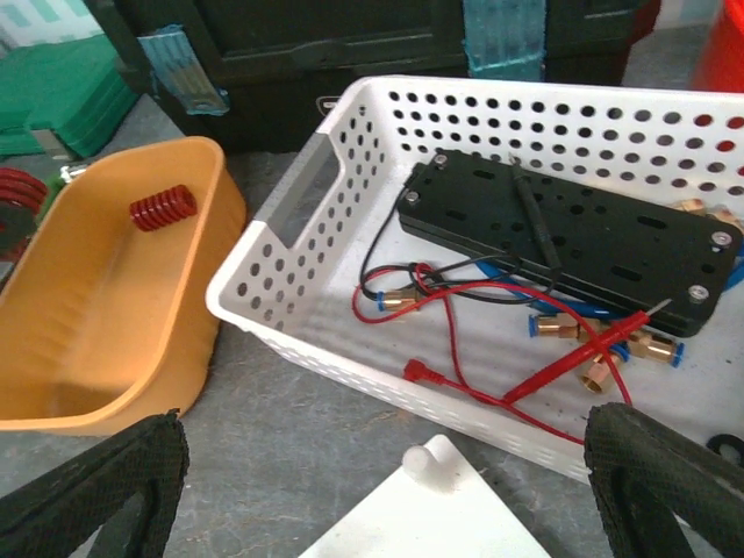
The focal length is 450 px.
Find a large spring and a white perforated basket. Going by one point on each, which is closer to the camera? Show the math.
Large spring: at (174, 204), depth ≈ 40.0 cm
White perforated basket: at (652, 145), depth ≈ 26.7 cm
Depths: 26.7 < 40.0
Answer: white perforated basket
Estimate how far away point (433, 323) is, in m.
0.295
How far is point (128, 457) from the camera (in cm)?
7.6
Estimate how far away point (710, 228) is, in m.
0.251
